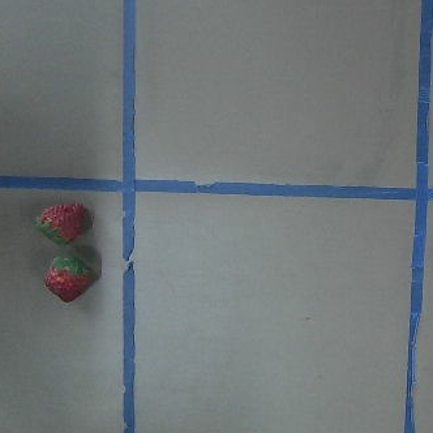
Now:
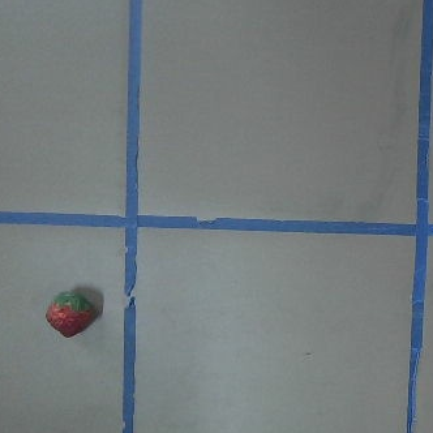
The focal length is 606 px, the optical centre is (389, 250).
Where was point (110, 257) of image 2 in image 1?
[108, 222]
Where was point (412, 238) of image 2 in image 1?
[412, 202]
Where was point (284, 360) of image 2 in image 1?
[284, 325]
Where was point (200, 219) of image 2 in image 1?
[198, 184]
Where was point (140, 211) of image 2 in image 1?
[137, 176]
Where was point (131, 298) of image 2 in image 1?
[129, 262]
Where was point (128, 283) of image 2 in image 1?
[126, 248]
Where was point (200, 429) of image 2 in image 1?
[200, 394]
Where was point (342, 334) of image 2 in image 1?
[341, 299]
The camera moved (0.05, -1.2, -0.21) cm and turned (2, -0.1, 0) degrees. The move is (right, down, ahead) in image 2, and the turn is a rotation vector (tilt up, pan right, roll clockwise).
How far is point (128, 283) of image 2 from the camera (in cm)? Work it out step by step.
In image 1: (126, 248)
Lens distortion: small
Without the rotation = (126, 248) rotated by (-2, 0.1, 0) degrees = (127, 269)
Parallax in y = 269 − 283 = -14 px
Pixels from centre = 269 − 250 = 19 px
Depth = (focal length × move down − pixels from centre × move ahead) / parallax = (606 × (-1.2) − 19 × (-0.21)) / (-14) = (-727.2 − (-3.99)) / (-14) = -723.21 / (-14) = 51.7 cm
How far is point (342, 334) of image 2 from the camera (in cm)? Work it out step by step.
In image 1: (341, 299)
Lens distortion: small
Without the rotation = (341, 299) rotated by (-2, 0.1, 0) degrees = (342, 320)
Parallax in y = 320 − 334 = -14 px
Pixels from centre = 320 − 250 = 70 px
Depth = (focal length × move down − pixels from centre × move ahead) / parallax = (606 × (-1.2) − 70 × (-0.21)) / (-14) = (-727.2 − (-14.7)) / (-14) = -712.5 / (-14) = 50.9 cm
